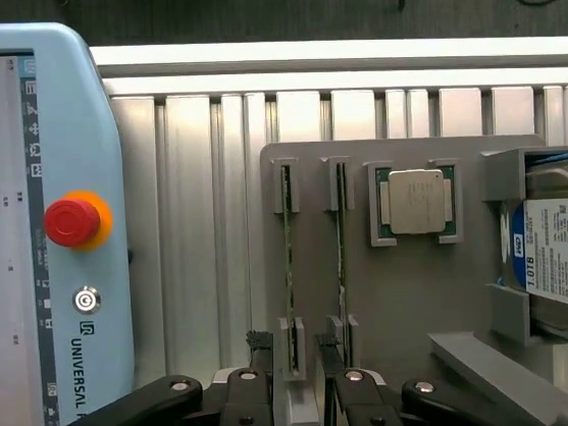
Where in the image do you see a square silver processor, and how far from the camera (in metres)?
(416, 202), 0.274 m
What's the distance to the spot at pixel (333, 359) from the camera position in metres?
0.125
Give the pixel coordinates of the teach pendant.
(43, 246)
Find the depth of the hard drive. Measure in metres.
0.226
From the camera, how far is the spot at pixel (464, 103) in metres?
0.298
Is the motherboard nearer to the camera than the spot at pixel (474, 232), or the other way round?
no motherboard in view
